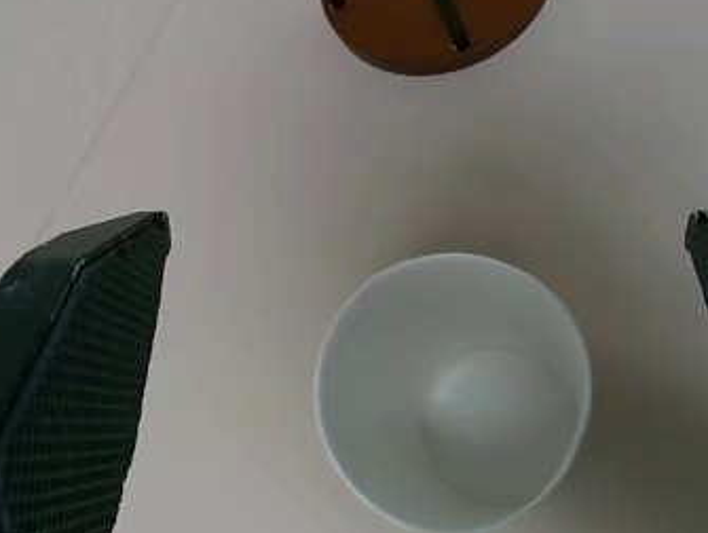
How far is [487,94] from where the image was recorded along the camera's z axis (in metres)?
0.33

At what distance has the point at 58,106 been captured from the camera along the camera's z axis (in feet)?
1.31

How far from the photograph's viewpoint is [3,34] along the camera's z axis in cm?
42.9

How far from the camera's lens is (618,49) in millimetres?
318

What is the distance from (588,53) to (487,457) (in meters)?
0.16

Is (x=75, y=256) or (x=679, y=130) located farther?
(x=679, y=130)

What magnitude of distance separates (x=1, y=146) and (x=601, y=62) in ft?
0.94

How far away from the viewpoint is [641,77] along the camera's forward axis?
311mm

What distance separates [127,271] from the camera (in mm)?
89

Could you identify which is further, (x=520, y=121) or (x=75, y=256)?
(x=520, y=121)

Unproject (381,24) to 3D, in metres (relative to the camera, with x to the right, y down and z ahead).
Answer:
(0.012, -0.103, 0.346)

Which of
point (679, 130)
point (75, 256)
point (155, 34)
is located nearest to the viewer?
point (75, 256)

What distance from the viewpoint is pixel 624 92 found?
312 mm

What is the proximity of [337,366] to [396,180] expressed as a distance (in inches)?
4.64

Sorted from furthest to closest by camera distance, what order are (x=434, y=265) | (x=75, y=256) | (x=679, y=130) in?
(x=679, y=130), (x=434, y=265), (x=75, y=256)

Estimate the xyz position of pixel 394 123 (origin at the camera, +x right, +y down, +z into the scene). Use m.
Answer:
(0.016, -0.059, 0.340)

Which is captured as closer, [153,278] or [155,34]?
[153,278]

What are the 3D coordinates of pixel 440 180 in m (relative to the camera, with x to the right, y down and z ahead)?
(0.034, -0.034, 0.326)

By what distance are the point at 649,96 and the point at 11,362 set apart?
0.943 ft

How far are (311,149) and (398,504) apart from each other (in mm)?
165

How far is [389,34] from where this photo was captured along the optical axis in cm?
34.3

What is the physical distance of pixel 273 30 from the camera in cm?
37.1

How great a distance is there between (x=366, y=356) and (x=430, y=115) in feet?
0.41
